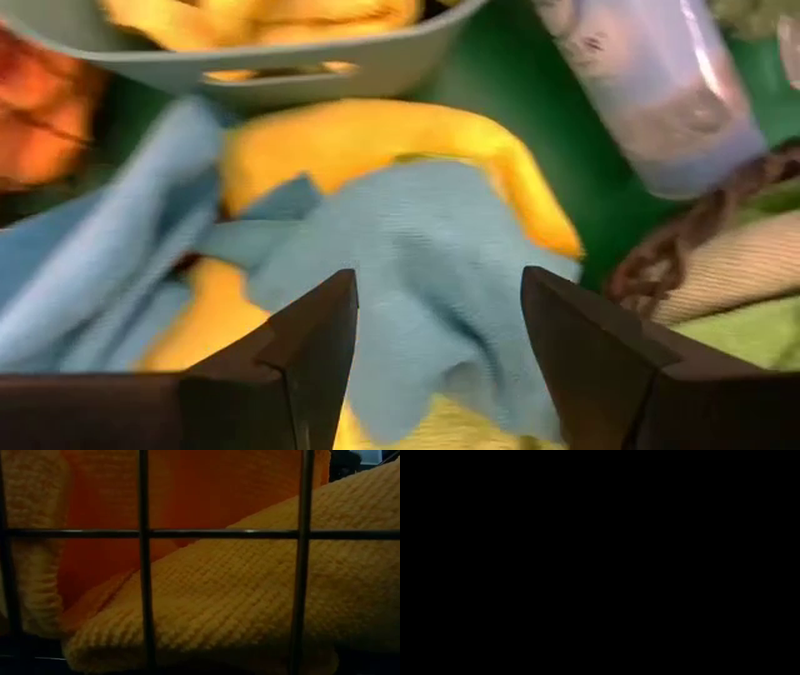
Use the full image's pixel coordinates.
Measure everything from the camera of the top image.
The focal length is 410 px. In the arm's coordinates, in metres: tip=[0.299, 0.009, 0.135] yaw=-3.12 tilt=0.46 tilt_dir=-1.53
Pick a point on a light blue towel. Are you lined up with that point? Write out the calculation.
Light blue towel: at (413, 251)
Where the gripper would land: (428, 287)
Offset right in the picture ≈ -0.006 m
Offset up in the picture ≈ 0.012 m
Picture right, in the arm's axes = (cos(yaw), sin(yaw)) = (cos(-3.12), sin(-3.12)) = (-1.000, -0.022)
Picture up, in the arm's axes = (-sin(yaw), cos(yaw)) = (0.022, -1.000)
Move = offset right × picture right + offset up × picture up = -0.006 × (-1.000, -0.022) + 0.012 × (0.022, -1.000) = (0.006, -0.012) m
Goal = tip + move = (0.299, 0.009) + (0.006, -0.012) = (0.305, -0.003) m
Distance to move = √(0.006² + (-0.012)²) = 0.013 m
Lined up (within 0.02 m)? 0.013 < 0.02, so yes
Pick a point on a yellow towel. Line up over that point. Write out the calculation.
Yellow towel: at (376, 144)
Where the gripper would land: (428, 287)
Offset right in the picture ≈ -0.022 m
Offset up in the picture ≈ 0.072 m
Picture right, in the arm's axes = (cos(yaw), sin(yaw)) = (cos(-3.12), sin(-3.12)) = (-1.000, -0.022)
Picture up, in the arm's axes = (-sin(yaw), cos(yaw)) = (0.022, -1.000)
Move = offset right × picture right + offset up × picture up = -0.022 × (-1.000, -0.022) + 0.072 × (0.022, -1.000) = (0.024, -0.072) m
Goal = tip + move = (0.299, 0.009) + (0.024, -0.072) = (0.323, -0.063) m
Distance to move = √(0.024² + (-0.072)²) = 0.076 m
Already lined up (within 0.02 m)? 0.076 ≥ 0.02, so no
